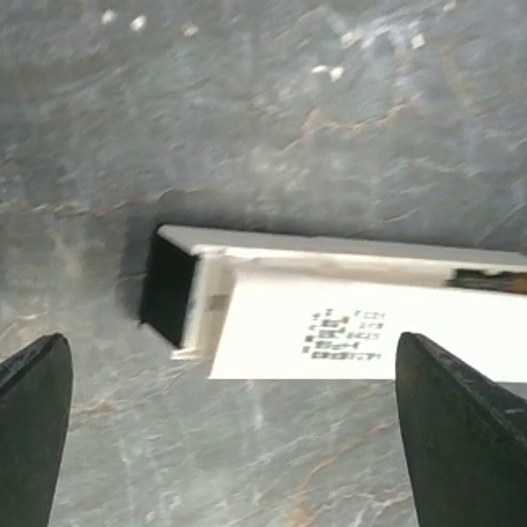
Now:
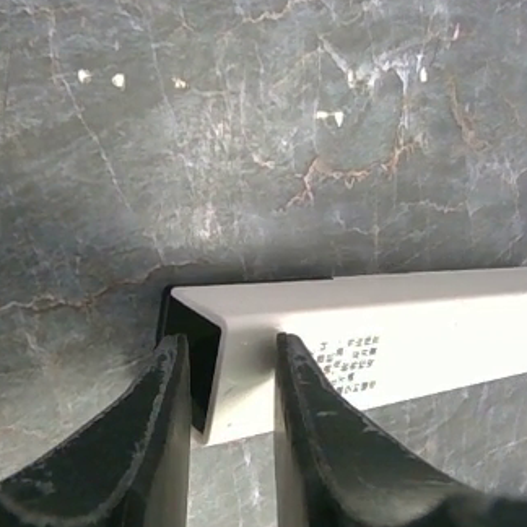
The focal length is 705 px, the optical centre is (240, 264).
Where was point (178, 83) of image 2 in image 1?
[188, 30]
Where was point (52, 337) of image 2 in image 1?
[77, 240]
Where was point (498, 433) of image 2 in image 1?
hidden
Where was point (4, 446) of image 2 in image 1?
[31, 332]
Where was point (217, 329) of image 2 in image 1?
moved
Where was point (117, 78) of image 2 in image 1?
[136, 22]
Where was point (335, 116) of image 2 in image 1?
[332, 71]
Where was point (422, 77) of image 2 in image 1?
[416, 42]
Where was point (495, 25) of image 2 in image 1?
[489, 0]
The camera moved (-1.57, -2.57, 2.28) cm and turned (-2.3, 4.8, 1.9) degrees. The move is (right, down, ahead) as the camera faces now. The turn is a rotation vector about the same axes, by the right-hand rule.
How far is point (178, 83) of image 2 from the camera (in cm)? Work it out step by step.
In image 1: (188, 30)
Lens distortion: small
With the camera's turn undone = (188, 30) rotated by (2.3, -4.8, -1.9) degrees = (118, -2)
Disparity in y = -2 - 83 = -85 px
Pixels from centre = -2 - 264 = -266 px
Depth = (focal length × move down - pixels from centre × move ahead) / disparity = (705 × (-2.57) - (-266) × 2.28) / (-85) = (-1811.85 - (-606.48)) / (-85) = -1205.37 / (-85) = 14.2 cm
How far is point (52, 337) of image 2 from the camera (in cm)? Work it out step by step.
In image 1: (77, 240)
Lens distortion: small
With the camera's turn undone = (77, 240) rotated by (2.3, -4.8, -1.9) degrees = (12, 217)
Disparity in y = 217 - 337 = -120 px
Pixels from centre = 217 - 264 = -47 px
Depth = (focal length × move down - pixels from centre × move ahead) / disparity = (705 × (-2.57) - (-47) × 2.28) / (-120) = (-1811.85 - (-107.16)) / (-120) = -1704.69 / (-120) = 14.2 cm
